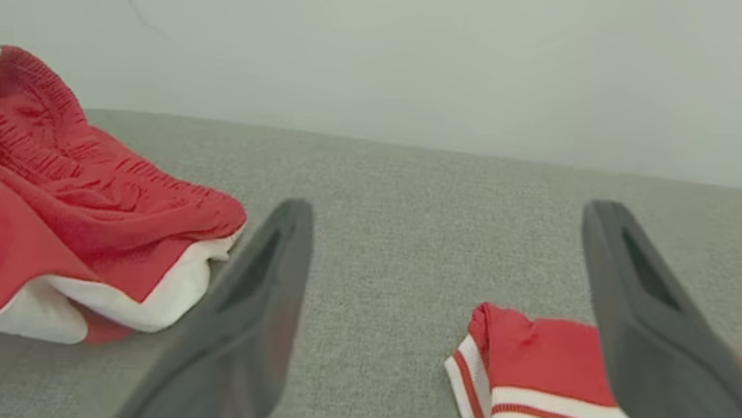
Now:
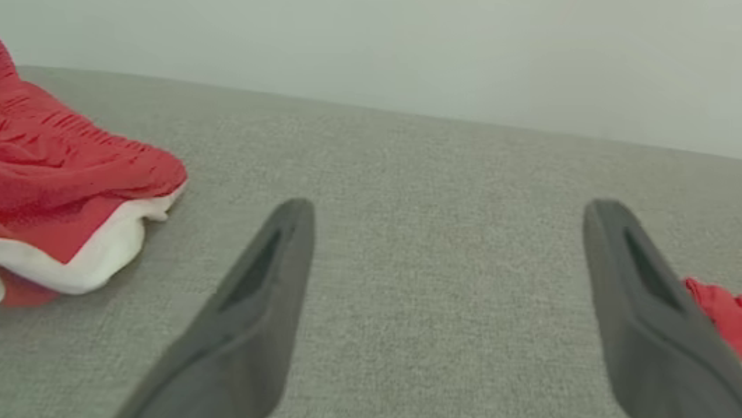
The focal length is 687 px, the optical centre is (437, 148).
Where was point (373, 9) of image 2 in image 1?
[411, 49]
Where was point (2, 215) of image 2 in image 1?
[85, 259]
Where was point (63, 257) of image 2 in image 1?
[139, 297]
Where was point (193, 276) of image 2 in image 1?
hidden
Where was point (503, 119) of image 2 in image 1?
[538, 154]
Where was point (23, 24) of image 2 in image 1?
[79, 66]
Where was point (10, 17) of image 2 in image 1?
[67, 60]
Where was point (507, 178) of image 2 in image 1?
[547, 216]
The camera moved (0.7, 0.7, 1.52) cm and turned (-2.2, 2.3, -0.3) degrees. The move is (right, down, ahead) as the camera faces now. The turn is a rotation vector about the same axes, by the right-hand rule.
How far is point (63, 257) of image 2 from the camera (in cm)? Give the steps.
In image 1: (139, 297)
Lens distortion: small
Corrected for the turn = (139, 297) rotated by (2.2, -2.3, 0.3) degrees = (107, 270)
Parallax in x = 107 - 63 = 44 px
Pixels from centre = 107 - 437 = -330 px
Depth = (focal length · move right - pixels from centre · move ahead) / parallax = (687 · 0.7 - (-330) · 1.52) / 44 = (480.9 - (-501.6)) / 44 = 982.5 / 44 = 22.3 cm
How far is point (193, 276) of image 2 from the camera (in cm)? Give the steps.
In image 1: hidden, so can't triangulate
Estimated depth ≈ 25.2 cm
